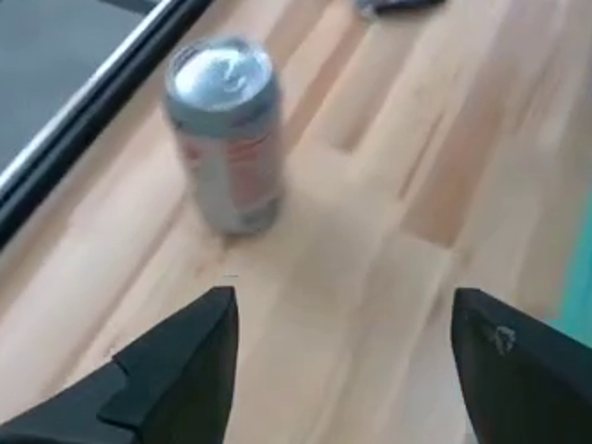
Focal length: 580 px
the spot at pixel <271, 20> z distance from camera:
0.509 m
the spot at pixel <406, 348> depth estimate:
0.352 m
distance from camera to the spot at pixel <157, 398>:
0.064 m
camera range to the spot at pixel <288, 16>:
0.511 m
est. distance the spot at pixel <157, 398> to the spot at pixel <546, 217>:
0.385 m
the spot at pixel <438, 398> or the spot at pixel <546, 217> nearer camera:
The spot at pixel <438, 398>
